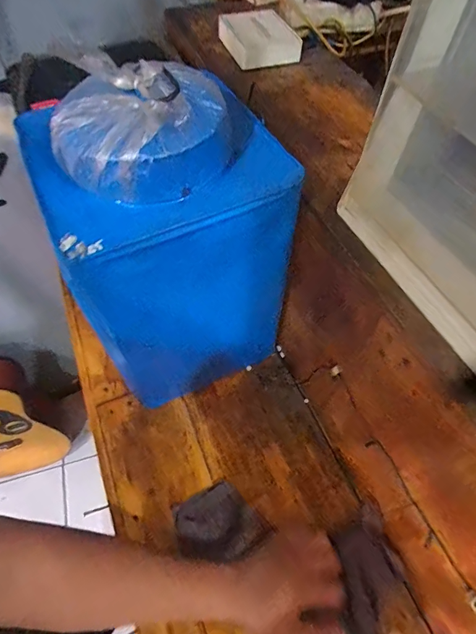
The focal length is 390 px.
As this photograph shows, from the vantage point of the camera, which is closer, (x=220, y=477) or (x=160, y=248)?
(x=160, y=248)

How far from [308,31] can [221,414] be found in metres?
0.584

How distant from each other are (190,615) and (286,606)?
10.5cm

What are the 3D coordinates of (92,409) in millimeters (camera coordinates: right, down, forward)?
(-225, 144, 596)

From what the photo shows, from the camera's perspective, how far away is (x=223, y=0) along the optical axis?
66.2 centimetres

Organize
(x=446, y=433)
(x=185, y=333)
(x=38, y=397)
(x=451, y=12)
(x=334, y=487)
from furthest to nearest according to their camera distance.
(x=38, y=397)
(x=334, y=487)
(x=185, y=333)
(x=446, y=433)
(x=451, y=12)

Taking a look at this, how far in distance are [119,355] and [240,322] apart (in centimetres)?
15.9

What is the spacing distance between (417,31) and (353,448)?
0.439m

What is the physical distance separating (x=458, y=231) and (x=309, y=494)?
0.386m

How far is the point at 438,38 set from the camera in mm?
283

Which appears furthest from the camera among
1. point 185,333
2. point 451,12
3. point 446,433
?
point 185,333

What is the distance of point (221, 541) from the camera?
48.6 centimetres

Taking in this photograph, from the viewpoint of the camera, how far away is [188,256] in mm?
371

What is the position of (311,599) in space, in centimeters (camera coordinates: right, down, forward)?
(8.2, 31.3, 42.8)

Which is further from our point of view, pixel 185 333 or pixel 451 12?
pixel 185 333

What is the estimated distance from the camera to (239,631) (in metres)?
0.456

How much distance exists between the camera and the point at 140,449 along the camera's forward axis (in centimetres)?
56.4

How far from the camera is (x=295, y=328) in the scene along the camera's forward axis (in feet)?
1.856

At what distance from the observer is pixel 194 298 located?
1.433 ft

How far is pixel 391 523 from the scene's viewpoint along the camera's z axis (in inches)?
18.16

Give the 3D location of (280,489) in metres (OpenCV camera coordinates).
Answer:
(0.060, 0.242, 0.543)

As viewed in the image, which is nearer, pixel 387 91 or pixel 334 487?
pixel 387 91

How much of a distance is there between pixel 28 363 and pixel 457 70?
54.20 inches
